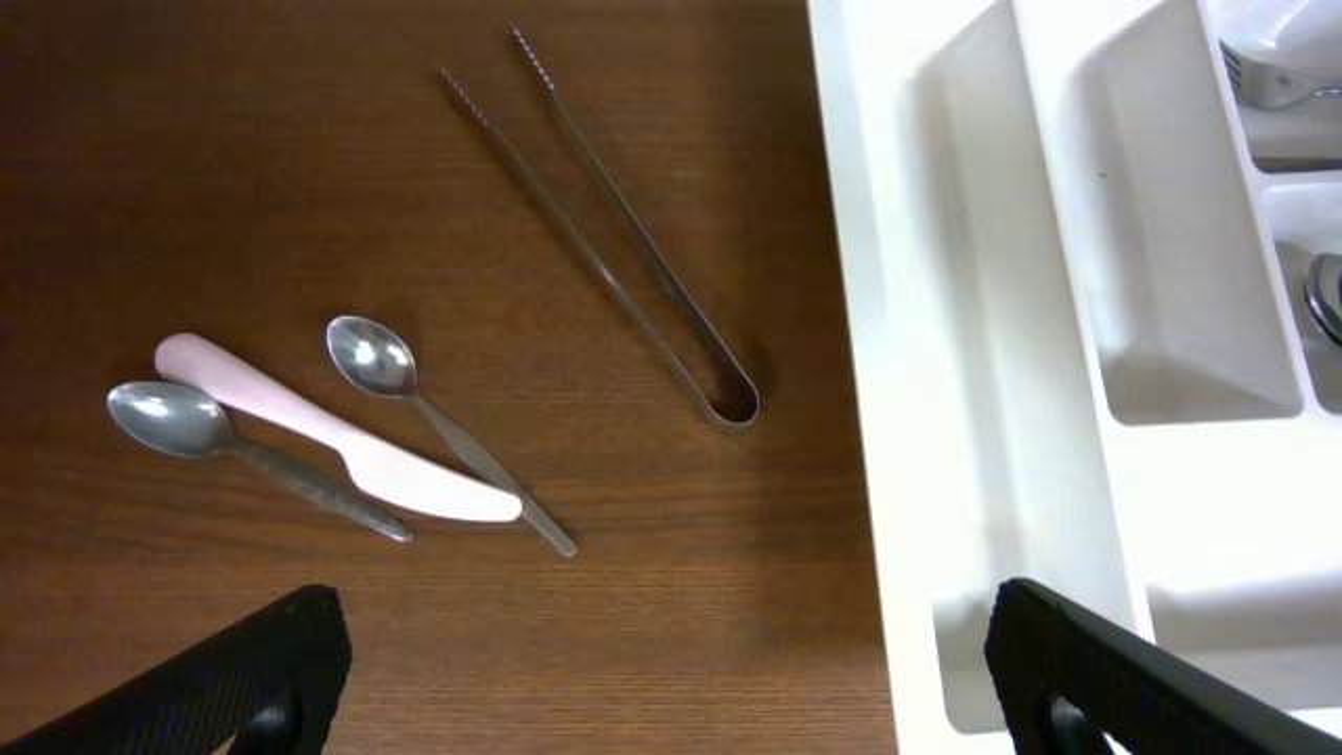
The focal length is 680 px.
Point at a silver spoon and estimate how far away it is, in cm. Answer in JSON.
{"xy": [370, 353], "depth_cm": 28.2}
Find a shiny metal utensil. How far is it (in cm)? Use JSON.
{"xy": [728, 412], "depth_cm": 29.9}
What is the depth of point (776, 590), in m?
0.284
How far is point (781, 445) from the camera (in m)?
0.297
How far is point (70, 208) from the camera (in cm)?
31.3
